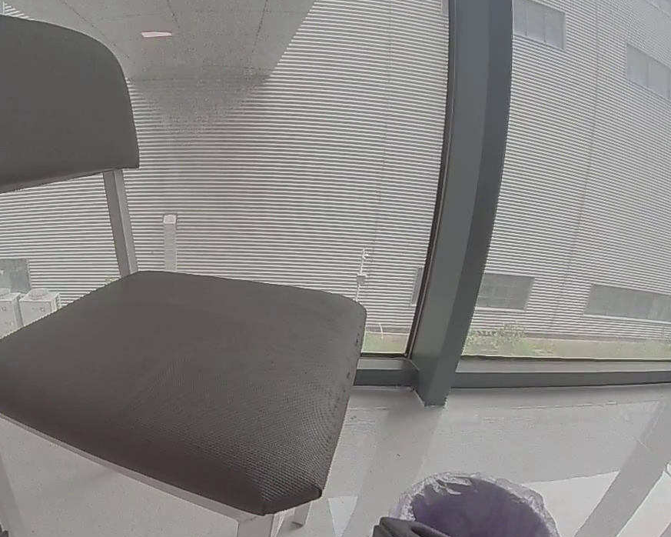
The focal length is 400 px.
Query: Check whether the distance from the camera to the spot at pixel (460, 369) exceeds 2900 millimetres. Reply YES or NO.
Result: NO.
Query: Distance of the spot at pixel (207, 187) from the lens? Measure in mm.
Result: Roughly 955 millimetres from the viewpoint.
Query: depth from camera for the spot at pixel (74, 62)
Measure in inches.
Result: Looks like 16.4 inches.
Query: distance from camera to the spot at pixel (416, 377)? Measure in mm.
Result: About 1163 millimetres from the camera.
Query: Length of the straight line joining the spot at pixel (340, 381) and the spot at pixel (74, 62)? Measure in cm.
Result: approx 50.4 centimetres
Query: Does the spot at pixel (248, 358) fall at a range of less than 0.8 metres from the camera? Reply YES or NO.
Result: YES.
